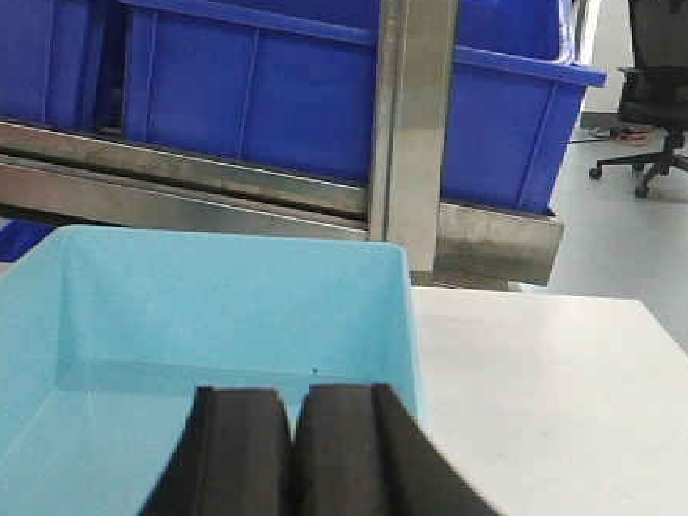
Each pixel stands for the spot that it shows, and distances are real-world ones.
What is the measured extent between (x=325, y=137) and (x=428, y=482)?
664 mm

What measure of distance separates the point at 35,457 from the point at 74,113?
41.2cm

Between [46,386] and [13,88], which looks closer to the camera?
[46,386]

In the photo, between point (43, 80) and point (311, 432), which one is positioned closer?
point (311, 432)

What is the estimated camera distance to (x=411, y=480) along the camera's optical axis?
0.289ft

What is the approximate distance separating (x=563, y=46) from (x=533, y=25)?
0.358 feet

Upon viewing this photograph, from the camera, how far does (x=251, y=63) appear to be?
0.725 meters

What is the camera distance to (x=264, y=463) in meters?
0.092

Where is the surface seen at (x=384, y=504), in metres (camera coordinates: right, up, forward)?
(0.004, -0.027, 0.087)

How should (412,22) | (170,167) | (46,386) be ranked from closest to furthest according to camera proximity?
(46,386) < (412,22) < (170,167)

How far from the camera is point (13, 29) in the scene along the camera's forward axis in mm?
731

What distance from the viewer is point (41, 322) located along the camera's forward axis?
0.484 meters

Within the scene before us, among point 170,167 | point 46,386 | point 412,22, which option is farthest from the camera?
point 170,167

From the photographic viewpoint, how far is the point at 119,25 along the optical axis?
2.570 ft

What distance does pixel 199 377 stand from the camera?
539 millimetres

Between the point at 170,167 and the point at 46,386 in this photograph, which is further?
the point at 170,167

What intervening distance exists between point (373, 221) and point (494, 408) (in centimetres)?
21.3

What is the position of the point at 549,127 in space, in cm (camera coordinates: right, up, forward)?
(18.7, 12.0, 72.6)

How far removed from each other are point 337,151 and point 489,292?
199mm

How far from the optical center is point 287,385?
0.541 meters

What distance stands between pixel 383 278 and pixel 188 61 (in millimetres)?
324

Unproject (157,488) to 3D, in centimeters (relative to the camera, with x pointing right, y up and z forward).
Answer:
(-2.1, -2.6, 8.9)

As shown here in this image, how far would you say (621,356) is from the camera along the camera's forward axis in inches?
24.73
